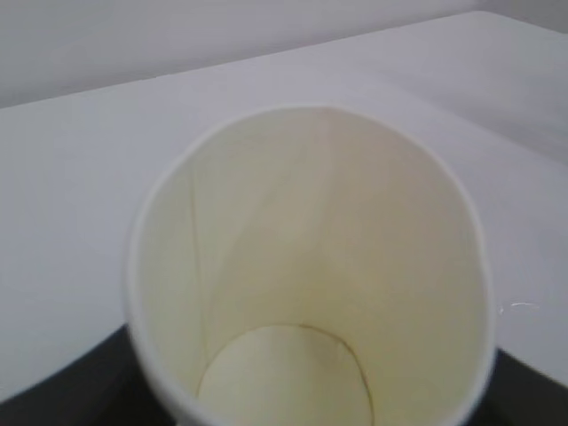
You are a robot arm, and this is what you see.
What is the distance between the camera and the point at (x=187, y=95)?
~37.9 cm
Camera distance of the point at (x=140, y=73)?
~42.1 cm
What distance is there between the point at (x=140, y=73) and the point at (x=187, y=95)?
~7.5 cm
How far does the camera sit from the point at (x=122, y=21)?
~38.4 cm
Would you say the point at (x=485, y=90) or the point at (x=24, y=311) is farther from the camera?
the point at (x=485, y=90)
